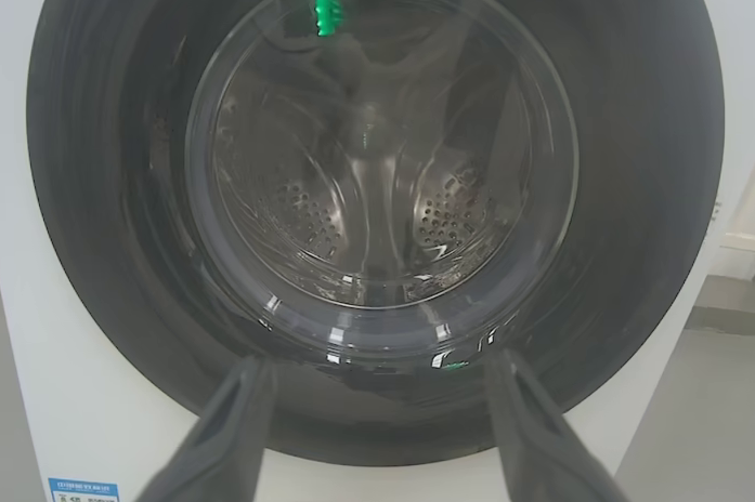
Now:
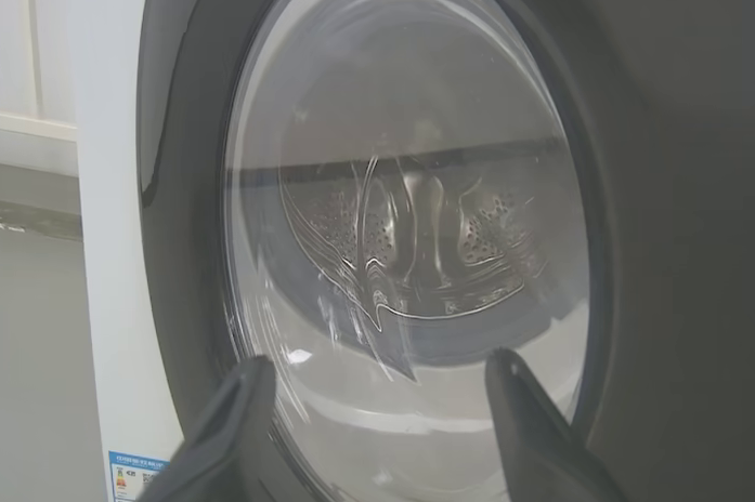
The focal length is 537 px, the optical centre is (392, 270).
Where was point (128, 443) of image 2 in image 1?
[69, 468]
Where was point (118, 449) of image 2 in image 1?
[59, 475]
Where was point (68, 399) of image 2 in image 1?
[9, 424]
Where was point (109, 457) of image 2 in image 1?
[50, 484]
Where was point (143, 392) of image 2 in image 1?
[79, 412]
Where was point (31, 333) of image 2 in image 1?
out of view
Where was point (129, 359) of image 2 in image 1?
[60, 378]
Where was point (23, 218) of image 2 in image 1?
out of view
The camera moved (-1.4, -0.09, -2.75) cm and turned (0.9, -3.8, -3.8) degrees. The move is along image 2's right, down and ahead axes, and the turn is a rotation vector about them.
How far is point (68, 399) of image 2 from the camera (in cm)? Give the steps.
In image 1: (9, 424)
Lens distortion: too large to triangulate
Depth ≈ 78.4 cm
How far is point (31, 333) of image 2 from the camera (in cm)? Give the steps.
In image 1: out of view, so can't triangulate
Depth ≈ 89.9 cm
